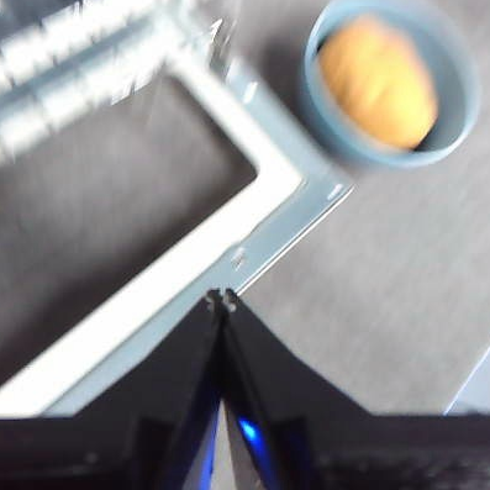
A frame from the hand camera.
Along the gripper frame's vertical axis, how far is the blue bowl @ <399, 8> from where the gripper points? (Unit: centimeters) In the tool frame, the vertical correction needed to align with the blue bowl @ <399, 8> is 5.5 centimeters up.
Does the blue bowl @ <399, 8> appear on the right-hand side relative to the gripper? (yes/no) Yes.
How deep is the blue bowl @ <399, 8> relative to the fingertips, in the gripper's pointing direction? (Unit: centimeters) For the fingertips to be even with the blue bowl @ <399, 8>, the arm must advance 31.1 centimeters.
